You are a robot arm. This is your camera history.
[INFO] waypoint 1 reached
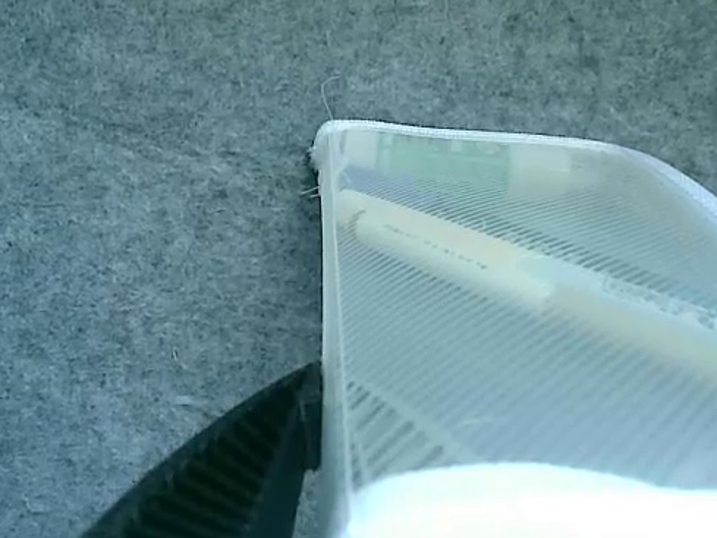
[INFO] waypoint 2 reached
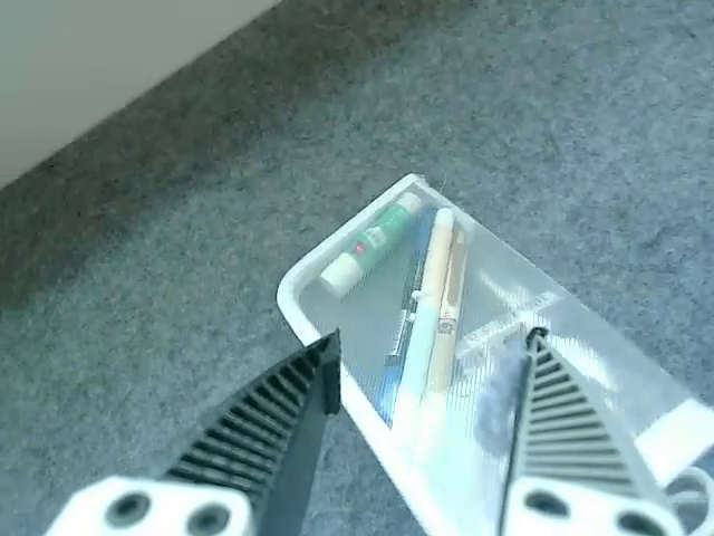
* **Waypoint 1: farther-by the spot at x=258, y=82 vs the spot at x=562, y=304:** 6.8 cm.
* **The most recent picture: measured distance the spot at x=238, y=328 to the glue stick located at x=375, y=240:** 10.9 cm.
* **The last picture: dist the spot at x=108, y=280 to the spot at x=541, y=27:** 36.0 cm.
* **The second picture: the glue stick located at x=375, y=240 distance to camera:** 32.7 cm.
